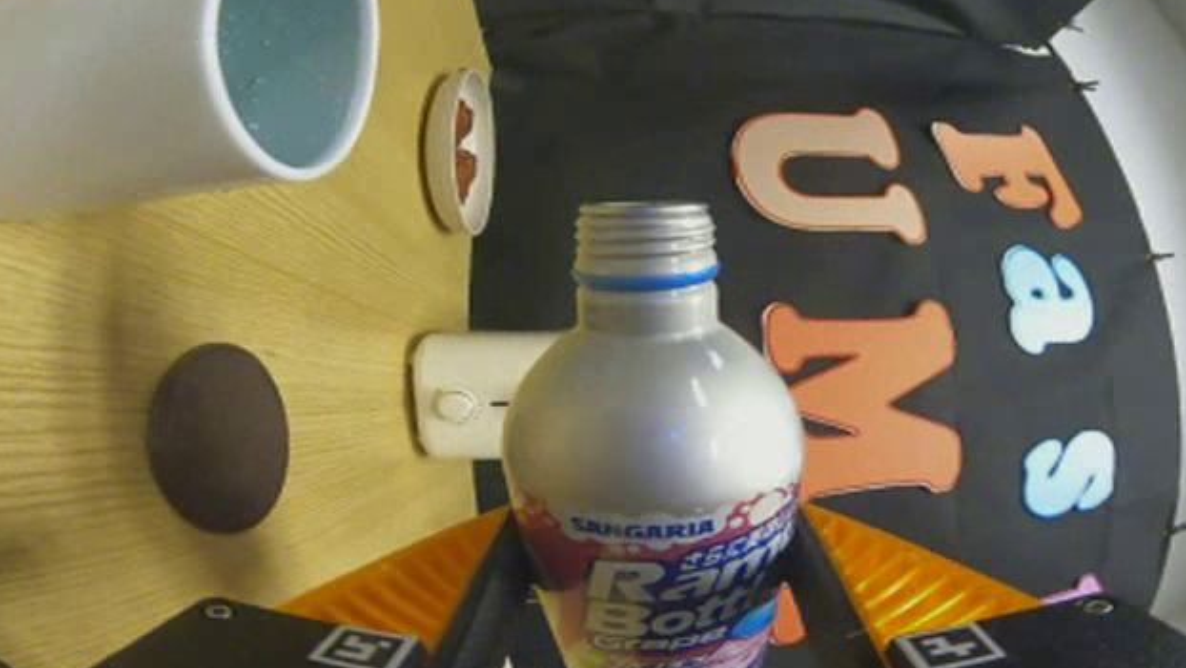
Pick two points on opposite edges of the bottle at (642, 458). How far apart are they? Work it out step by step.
Real size ≈ 5.8 cm
Edge pixels: (502, 458), (801, 458)
Size in the image = 801 - 502 = 299 px
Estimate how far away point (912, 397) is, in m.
0.79
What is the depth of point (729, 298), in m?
0.81
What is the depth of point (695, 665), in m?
0.12
